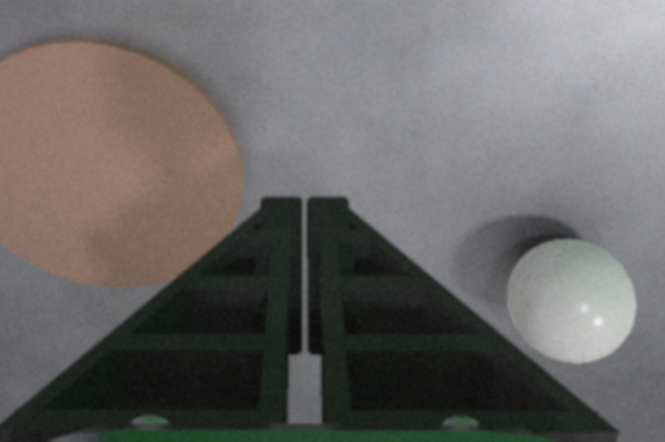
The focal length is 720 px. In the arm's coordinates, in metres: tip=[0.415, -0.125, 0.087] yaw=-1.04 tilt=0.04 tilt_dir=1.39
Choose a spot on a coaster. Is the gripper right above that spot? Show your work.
Coaster: at (97, 162)
Spot straight below the gripper: (313, 44)
Offset right in the picture ≈ -0.073 m
Offset up in the picture ≈ -0.042 m
Picture right, in the arm's axes = (cos(yaw), sin(yaw)) = (cos(-1.04), sin(-1.04)) = (0.506, -0.862)
Picture up, in the arm's axes = (-sin(yaw), cos(yaw)) = (0.862, 0.506)
Move = offset right · picture right + offset up · picture up = -0.073 · (0.506, -0.862) + (-0.042) · (0.862, 0.506) = (-0.073, 0.042) m
New position = tip + move = (0.415, -0.125) + (-0.073, 0.042) = (0.342, -0.083) m
Length of the move = √((-0.073)² + 0.042²) = 0.084 m
Lined up (within 0.02 m)? 0.084 ≥ 0.02, so no
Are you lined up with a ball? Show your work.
Ball: at (572, 301)
Spot straight below the gripper: (313, 44)
Offset right in the picture ≈ 0.082 m
Offset up in the picture ≈ -0.071 m
Picture right, in the arm's axes = (cos(yaw), sin(yaw)) = (cos(-1.04), sin(-1.04)) = (0.506, -0.862)
Picture up, in the arm's axes = (-sin(yaw), cos(yaw)) = (0.862, 0.506)
Move = offset right · picture right + offset up · picture up = 0.082 · (0.506, -0.862) + (-0.071) · (0.862, 0.506) = (-0.020, -0.107) m
New position = tip + move = (0.415, -0.125) + (-0.020, -0.107) = (0.395, -0.232) m
Length of the move = √((-0.020)² + (-0.107)²) = 0.109 m
Lined up (within 0.02 m)? 0.109 ≥ 0.02, so no
